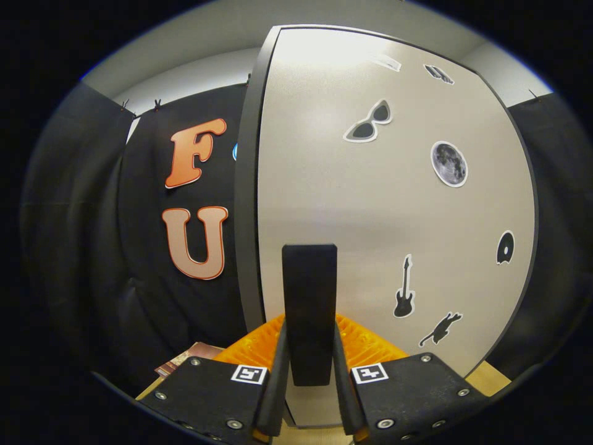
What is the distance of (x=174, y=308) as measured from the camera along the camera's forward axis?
26.22 inches

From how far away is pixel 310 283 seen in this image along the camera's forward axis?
11.3 centimetres

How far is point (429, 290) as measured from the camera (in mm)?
140

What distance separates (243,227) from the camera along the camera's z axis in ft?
0.477

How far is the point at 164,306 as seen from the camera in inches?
26.28

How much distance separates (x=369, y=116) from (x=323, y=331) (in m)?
0.190

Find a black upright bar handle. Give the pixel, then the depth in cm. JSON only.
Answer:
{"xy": [309, 296], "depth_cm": 11.3}

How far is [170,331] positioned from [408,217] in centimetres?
101.5

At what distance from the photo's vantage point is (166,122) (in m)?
0.726

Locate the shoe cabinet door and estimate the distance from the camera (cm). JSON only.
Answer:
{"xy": [343, 204], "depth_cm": 14.4}

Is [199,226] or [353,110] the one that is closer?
[353,110]

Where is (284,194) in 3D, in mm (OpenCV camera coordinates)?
(-9, -23, 146)

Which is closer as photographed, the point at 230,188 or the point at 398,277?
the point at 398,277

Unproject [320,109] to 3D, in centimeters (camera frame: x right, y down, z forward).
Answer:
(1.8, -10.9, 14.4)

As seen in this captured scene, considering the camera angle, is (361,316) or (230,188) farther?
(230,188)

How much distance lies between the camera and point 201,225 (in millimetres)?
670

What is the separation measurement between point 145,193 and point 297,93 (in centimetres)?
87.1

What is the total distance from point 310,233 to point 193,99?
42.15 inches

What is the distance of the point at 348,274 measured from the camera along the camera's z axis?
0.144 metres
